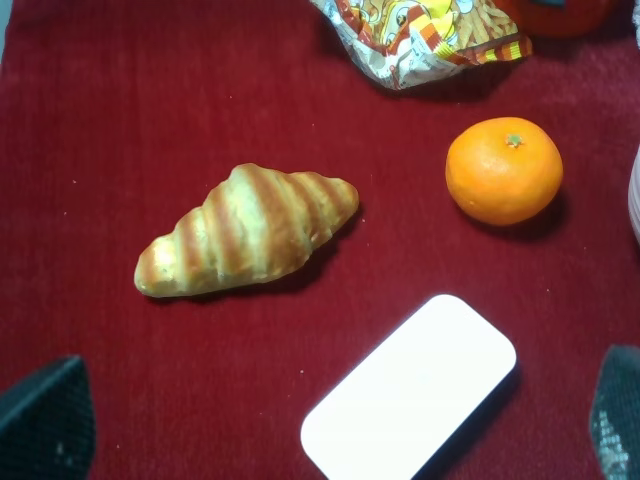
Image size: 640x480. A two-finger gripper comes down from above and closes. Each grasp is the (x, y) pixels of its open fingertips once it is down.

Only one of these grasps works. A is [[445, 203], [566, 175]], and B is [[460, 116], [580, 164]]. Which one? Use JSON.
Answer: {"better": "A", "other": "slips"}

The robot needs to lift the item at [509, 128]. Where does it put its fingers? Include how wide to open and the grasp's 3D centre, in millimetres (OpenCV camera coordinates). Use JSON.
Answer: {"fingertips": [[436, 155], [564, 202]], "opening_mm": 90, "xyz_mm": [122, -40, 418]}

